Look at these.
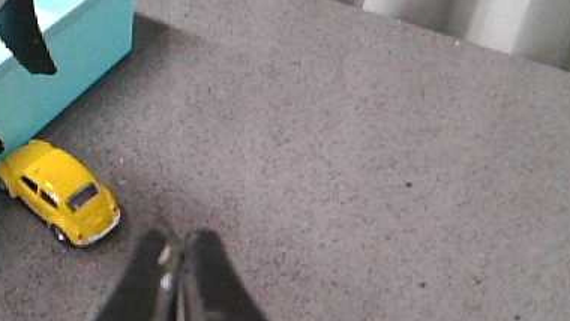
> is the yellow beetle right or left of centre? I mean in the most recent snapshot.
left
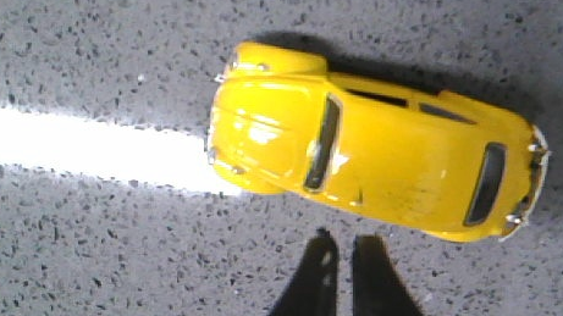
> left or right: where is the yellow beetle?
right
